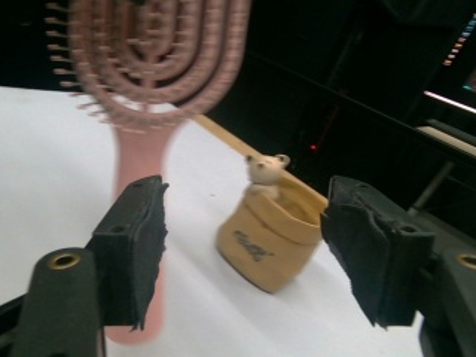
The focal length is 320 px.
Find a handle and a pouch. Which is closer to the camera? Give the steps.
Handle: at (140, 159), depth: about 15.2 cm
Pouch: at (268, 241), depth: about 25.7 cm
Compare the depths: 15.2 < 25.7
Closer: handle
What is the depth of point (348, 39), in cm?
160.3
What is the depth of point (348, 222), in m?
0.09
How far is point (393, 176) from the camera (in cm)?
156.8
